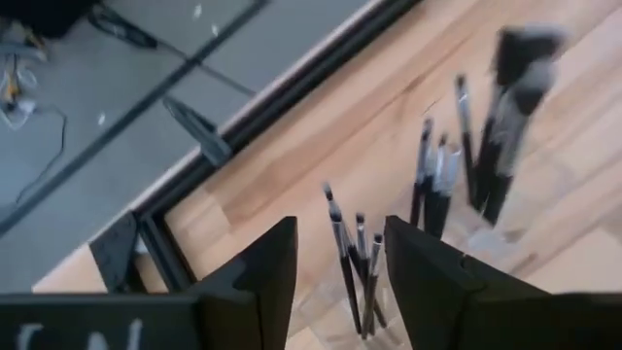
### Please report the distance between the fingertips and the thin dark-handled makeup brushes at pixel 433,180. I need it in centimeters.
approximately 10.5 centimeters

